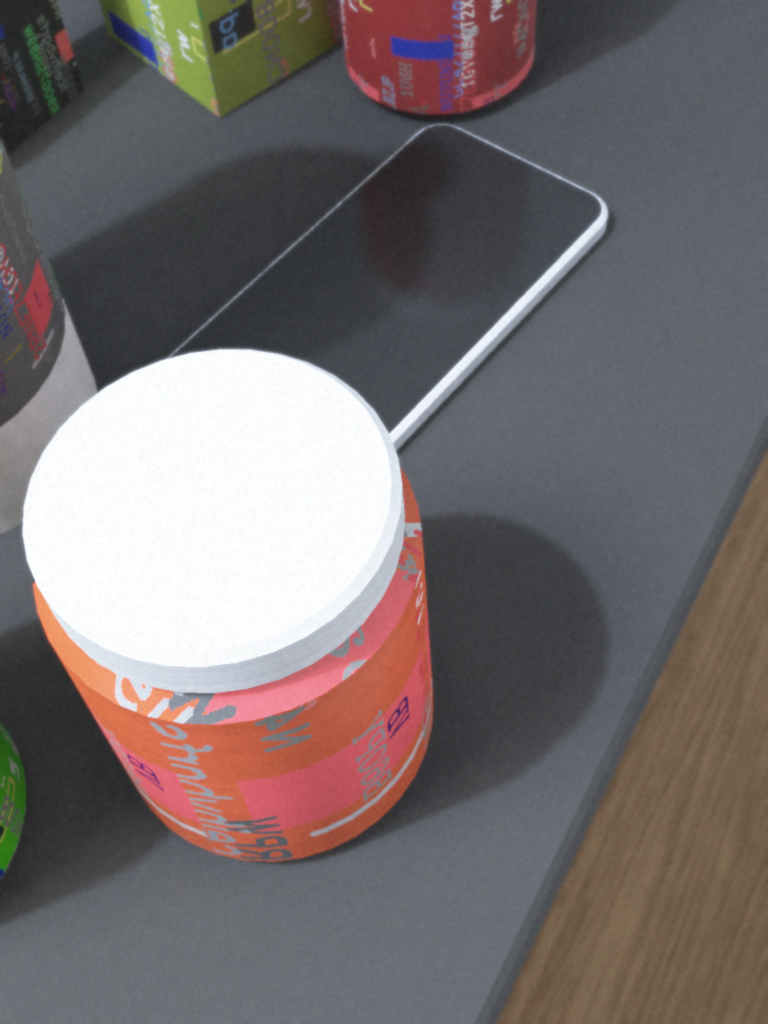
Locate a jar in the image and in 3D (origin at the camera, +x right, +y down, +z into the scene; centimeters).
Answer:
[239,597], at (-2.6, 1.6, 23.9)

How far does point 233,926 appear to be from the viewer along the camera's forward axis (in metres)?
0.31

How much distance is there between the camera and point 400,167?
0.44 m

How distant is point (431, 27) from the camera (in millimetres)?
427

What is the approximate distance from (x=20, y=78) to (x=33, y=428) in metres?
0.16

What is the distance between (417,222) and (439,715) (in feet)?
0.56

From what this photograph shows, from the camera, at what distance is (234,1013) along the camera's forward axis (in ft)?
0.99

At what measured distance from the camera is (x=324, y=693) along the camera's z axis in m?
0.25

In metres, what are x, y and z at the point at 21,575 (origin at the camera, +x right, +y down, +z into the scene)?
(-0.103, 0.018, 0.370)

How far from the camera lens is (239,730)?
0.820 ft

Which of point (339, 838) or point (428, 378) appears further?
point (428, 378)

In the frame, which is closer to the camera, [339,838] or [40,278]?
[339,838]

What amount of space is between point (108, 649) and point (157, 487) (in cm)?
3.5

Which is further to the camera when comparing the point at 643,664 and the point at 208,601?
the point at 643,664

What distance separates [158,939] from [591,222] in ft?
0.83

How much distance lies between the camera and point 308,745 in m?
0.26

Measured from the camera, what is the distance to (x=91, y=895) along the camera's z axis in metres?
0.32

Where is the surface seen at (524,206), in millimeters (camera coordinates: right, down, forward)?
(46, -100, 426)
